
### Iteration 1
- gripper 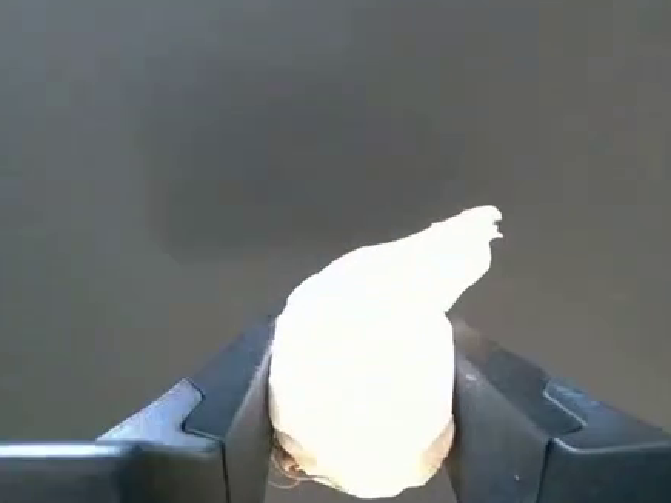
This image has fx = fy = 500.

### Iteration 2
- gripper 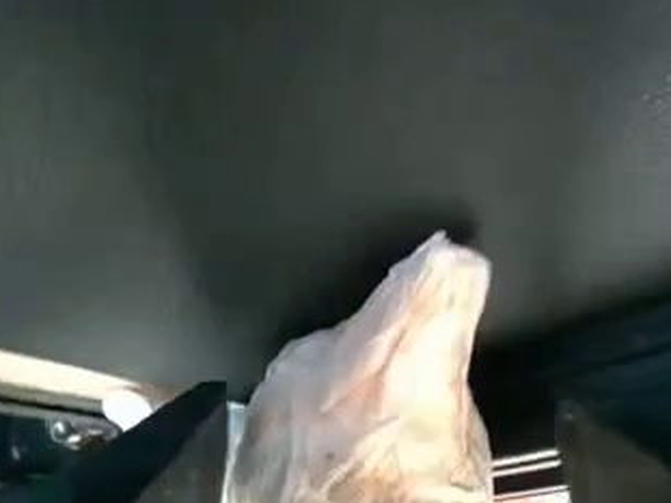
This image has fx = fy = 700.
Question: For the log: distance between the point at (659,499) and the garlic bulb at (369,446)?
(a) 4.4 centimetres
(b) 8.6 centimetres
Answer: a

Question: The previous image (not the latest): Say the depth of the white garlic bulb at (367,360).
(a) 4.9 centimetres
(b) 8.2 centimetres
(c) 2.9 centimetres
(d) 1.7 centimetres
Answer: b

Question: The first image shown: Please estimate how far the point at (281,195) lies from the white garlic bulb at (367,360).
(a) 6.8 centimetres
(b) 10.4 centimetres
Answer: b

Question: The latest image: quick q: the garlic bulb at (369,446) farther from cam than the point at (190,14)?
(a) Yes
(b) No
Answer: a

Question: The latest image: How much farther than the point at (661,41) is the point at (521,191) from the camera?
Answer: 2.6 centimetres

